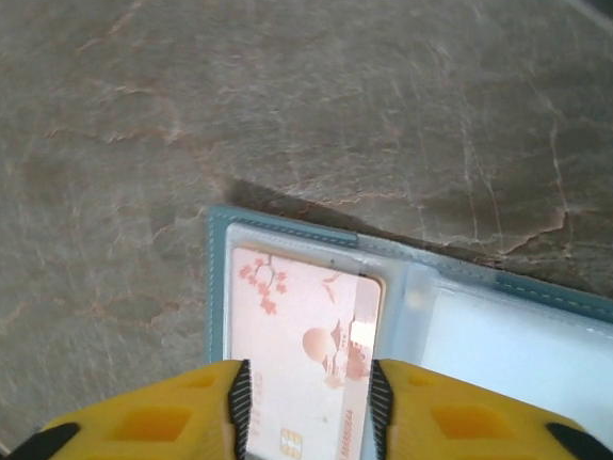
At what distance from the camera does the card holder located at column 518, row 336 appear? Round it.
Roughly 0.11 metres.
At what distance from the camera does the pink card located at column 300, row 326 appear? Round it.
Roughly 0.14 metres.
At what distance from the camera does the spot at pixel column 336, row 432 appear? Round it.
Roughly 0.15 metres.
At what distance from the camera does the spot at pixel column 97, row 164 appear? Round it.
Roughly 0.20 metres.
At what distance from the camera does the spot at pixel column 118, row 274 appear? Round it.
Roughly 0.22 metres.
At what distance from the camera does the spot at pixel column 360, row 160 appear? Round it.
Roughly 0.13 metres.
